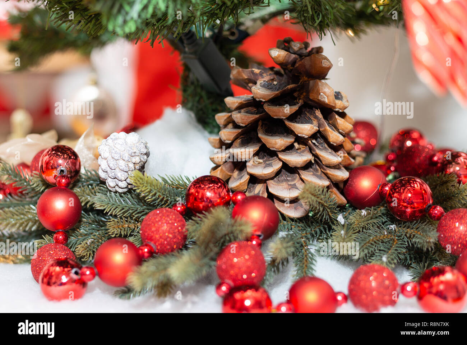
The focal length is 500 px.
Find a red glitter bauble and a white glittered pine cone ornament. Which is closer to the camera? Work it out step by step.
Red glitter bauble: pixel (373, 287), depth ≈ 29.3 cm
White glittered pine cone ornament: pixel (121, 159), depth ≈ 35.4 cm
Depths: 29.3 < 35.4
Answer: red glitter bauble
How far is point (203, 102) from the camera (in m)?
0.45
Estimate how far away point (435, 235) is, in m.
0.32
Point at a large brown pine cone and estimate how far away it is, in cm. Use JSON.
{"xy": [285, 130], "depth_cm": 35.9}
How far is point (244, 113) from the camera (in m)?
0.36
